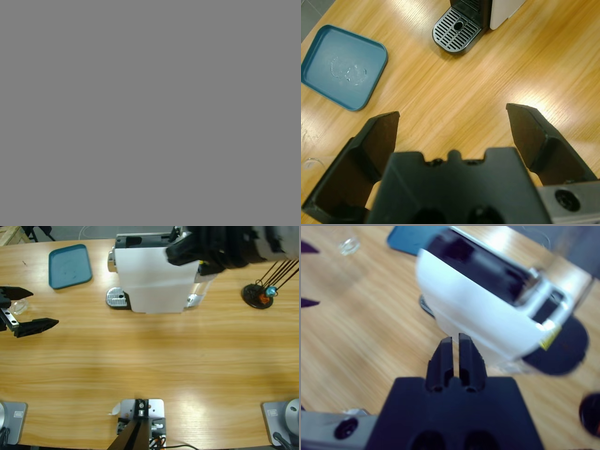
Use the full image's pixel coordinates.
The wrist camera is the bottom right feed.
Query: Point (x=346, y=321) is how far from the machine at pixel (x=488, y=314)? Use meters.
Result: 0.407
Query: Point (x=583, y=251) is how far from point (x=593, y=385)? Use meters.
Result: 1.740
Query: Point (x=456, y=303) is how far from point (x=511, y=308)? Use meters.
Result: 0.072
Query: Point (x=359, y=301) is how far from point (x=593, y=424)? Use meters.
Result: 0.684
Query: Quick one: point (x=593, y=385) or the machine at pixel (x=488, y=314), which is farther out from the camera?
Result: point (x=593, y=385)
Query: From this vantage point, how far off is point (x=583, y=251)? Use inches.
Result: 52.7
